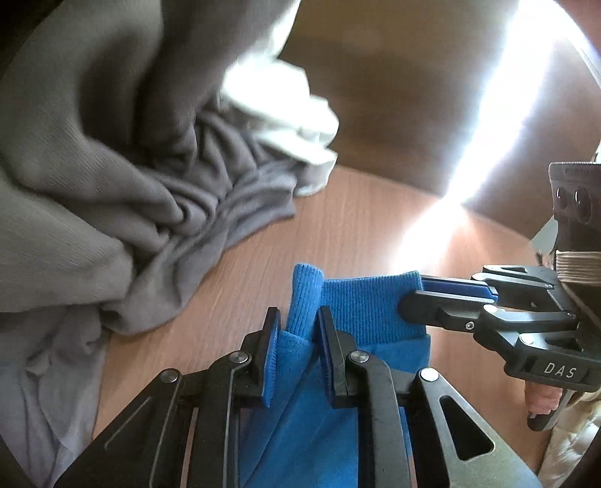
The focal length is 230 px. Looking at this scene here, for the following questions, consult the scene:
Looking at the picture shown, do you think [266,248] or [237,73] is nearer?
[237,73]

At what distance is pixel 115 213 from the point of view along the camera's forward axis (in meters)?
0.09

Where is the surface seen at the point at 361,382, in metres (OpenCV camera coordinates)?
(0.023, 0.044, 0.069)

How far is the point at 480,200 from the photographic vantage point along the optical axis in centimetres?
27.3

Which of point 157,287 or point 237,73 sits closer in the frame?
point 237,73

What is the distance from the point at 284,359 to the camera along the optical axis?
4.09 inches

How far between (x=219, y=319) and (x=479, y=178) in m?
0.38

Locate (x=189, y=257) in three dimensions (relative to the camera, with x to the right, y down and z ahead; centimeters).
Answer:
(-9.7, 0.1, 19.2)

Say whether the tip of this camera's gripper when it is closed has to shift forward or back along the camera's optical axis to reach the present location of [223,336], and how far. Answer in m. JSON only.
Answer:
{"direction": "forward", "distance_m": 0.047}

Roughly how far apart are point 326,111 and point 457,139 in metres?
0.17

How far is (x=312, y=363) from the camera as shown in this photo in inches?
4.12

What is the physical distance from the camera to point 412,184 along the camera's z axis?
30.0 centimetres

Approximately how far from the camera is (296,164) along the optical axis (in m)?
0.23

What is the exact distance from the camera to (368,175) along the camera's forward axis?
0.31 metres

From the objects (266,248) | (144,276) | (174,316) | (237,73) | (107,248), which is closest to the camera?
(107,248)

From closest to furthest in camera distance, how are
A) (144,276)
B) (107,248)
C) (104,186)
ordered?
(104,186), (107,248), (144,276)

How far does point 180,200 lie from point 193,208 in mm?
15

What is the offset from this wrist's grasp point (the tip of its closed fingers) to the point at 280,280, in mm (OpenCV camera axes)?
(-15, -12, 80)

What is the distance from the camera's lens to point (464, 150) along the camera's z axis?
0.732 feet

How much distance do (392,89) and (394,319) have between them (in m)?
0.24

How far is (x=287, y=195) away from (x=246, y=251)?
74 millimetres

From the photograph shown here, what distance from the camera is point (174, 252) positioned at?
0.18 metres

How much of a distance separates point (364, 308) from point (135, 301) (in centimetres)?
17.5

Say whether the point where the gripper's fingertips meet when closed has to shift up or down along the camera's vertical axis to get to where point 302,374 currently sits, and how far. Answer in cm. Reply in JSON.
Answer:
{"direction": "down", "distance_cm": 2.3}

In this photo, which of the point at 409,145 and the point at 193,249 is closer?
the point at 193,249

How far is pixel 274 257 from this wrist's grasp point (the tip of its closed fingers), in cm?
10.1

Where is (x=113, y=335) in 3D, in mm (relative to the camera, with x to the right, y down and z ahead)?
(-176, 76, 160)
